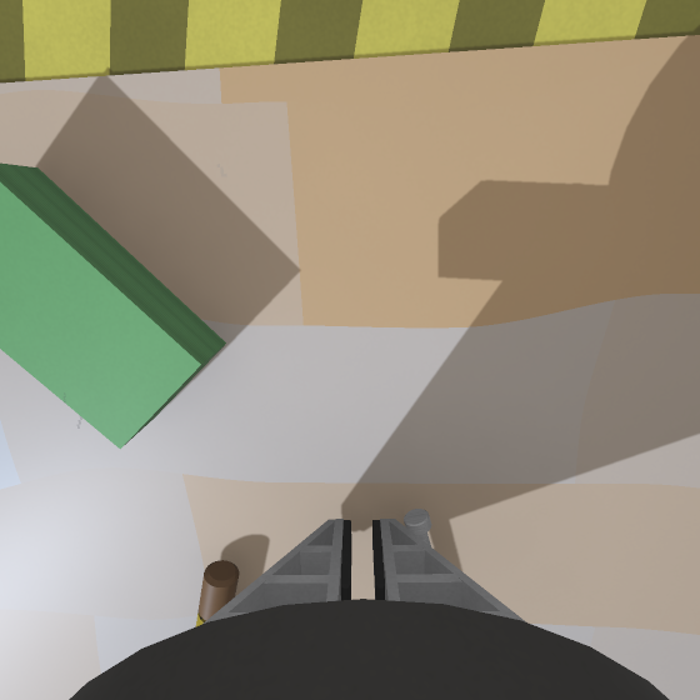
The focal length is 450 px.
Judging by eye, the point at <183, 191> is 9 cm from the camera.
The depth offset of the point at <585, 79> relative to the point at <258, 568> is -3 cm.
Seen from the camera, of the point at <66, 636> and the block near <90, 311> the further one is the point at <66, 636>.
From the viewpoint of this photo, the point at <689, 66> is 7 cm away.
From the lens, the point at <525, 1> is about 7 cm away.
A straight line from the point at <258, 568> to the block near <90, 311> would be 7 cm long.
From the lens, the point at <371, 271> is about 9 cm away.
